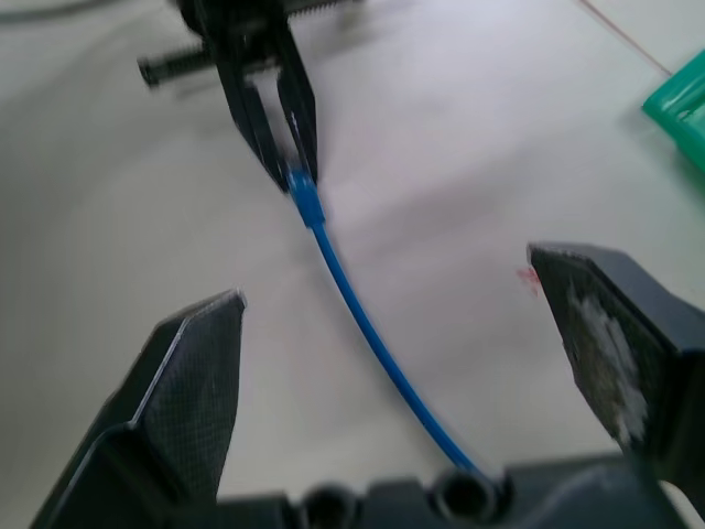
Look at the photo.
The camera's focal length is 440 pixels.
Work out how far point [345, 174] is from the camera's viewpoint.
219mm
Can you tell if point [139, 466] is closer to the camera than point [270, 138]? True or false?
true
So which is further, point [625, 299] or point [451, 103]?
point [451, 103]
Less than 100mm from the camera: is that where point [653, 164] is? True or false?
false
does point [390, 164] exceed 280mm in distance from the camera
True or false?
false
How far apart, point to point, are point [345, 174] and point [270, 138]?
40mm
